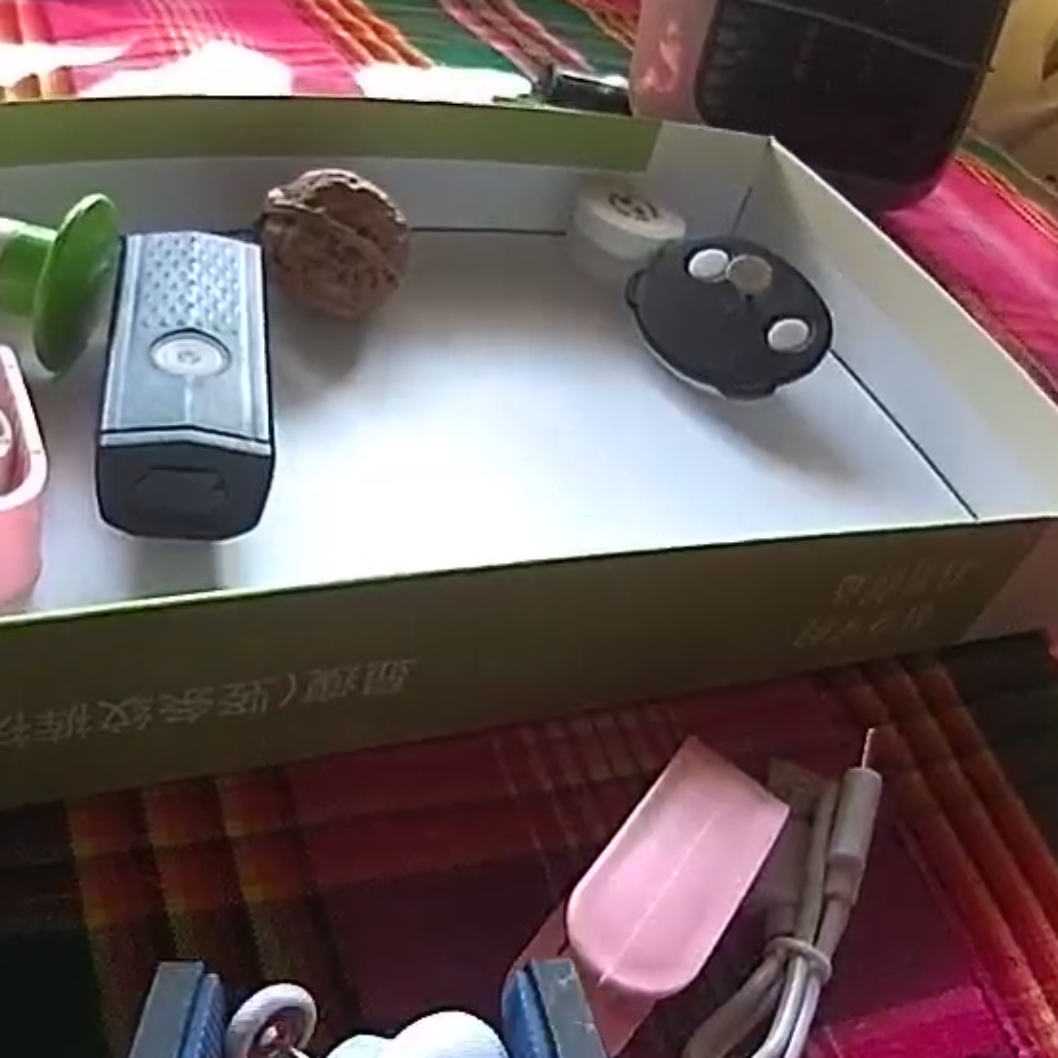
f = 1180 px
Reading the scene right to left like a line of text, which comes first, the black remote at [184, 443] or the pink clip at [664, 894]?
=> the pink clip
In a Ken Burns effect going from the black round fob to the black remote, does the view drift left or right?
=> left
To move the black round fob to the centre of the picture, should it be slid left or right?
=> left
